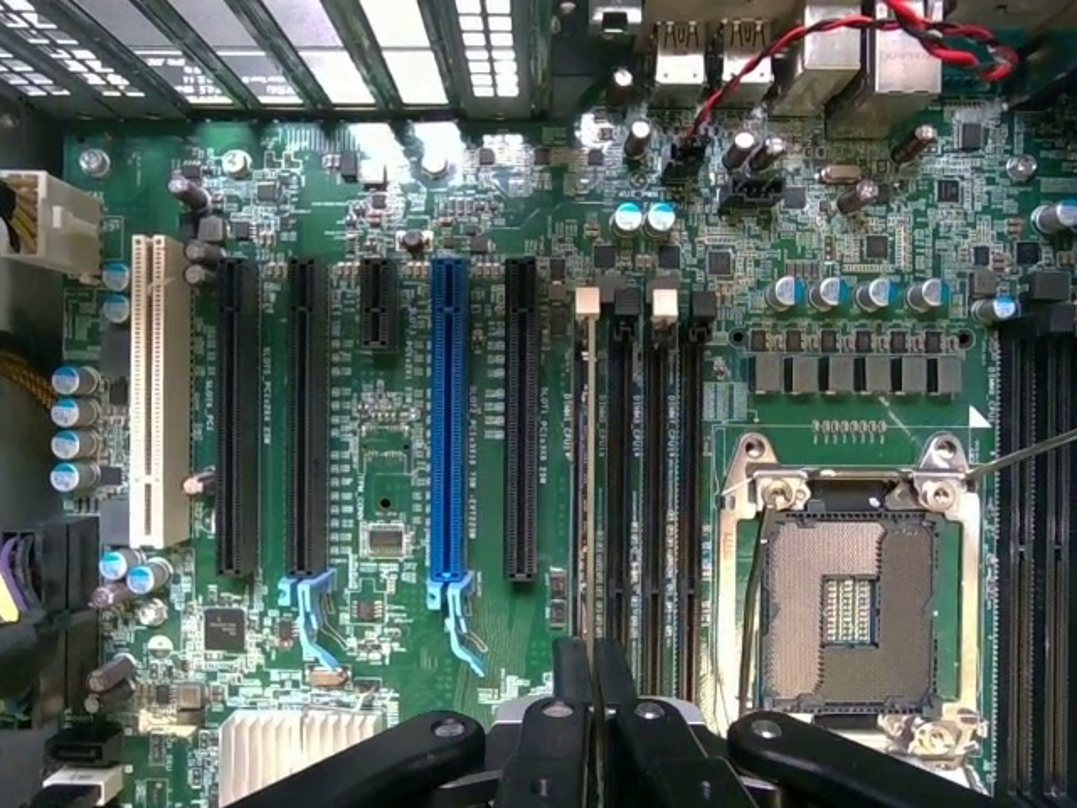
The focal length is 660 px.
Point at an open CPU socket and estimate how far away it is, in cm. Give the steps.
Pixel: (840, 606)
Endpoints: (716, 600), (978, 600)
Size in pixels = 978 − 716 = 262 px
Real size ≈ 7.7 cm
Depth = focal length × real size ÷ size in pixels = 660 × 7.7 ÷ 262 = 19.4 cm
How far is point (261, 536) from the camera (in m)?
0.194
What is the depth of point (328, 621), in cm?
19.4
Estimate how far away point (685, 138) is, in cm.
17.1
